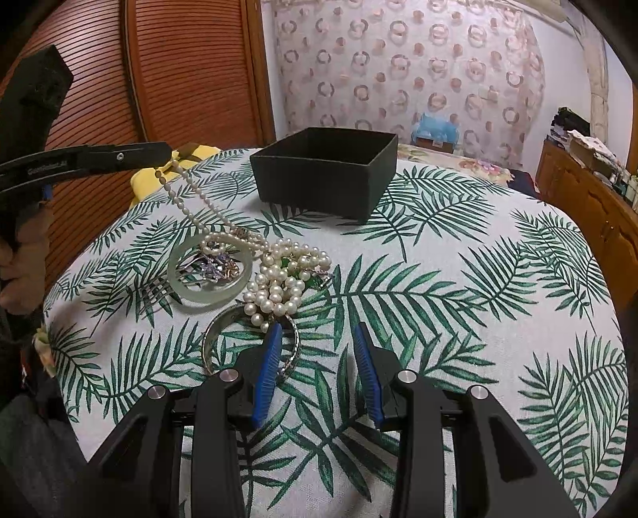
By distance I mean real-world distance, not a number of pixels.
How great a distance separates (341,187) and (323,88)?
2.150 metres

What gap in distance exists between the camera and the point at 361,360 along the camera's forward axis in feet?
0.323

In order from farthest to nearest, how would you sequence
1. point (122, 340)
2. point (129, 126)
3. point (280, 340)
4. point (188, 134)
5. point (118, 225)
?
point (188, 134) → point (129, 126) → point (118, 225) → point (122, 340) → point (280, 340)

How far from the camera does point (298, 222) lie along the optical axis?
23.3 centimetres

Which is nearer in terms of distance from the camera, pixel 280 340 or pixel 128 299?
pixel 280 340

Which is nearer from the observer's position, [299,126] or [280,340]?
[280,340]

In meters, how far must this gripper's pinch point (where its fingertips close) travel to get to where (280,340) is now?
0.026

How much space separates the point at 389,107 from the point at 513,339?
2.121 metres

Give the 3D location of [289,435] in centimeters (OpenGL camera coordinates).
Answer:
(-1.4, -8.5, -10.4)

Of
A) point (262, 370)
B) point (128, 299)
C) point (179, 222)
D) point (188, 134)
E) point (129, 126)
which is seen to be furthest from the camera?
point (188, 134)

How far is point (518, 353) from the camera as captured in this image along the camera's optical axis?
0.116 meters

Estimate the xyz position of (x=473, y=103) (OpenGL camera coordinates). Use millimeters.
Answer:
(1220, 1305, -1306)

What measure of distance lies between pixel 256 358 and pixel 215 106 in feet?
4.108

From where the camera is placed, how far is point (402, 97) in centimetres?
155.3

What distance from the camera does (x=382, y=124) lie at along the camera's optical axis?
5.859 feet

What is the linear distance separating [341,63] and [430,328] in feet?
7.341

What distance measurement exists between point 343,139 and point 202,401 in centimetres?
32.2

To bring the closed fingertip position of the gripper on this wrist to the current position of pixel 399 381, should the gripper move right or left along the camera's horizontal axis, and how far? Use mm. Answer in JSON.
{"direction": "right", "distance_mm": 27}

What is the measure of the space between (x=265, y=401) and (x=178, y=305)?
0.134m

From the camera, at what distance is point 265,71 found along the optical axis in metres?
1.649

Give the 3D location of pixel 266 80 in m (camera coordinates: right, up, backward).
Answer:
(-0.466, 1.716, -1.720)

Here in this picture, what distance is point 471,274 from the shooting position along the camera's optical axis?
0.550ft

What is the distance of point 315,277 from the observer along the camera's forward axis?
0.589 ft

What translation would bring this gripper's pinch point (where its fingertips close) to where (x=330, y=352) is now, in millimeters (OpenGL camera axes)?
(6, -12, -8)

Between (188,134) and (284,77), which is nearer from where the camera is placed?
(188,134)

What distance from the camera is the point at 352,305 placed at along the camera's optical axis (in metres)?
0.160

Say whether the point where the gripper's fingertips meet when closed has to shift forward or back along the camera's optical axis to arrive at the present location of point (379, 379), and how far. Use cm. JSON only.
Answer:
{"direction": "back", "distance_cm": 5.2}
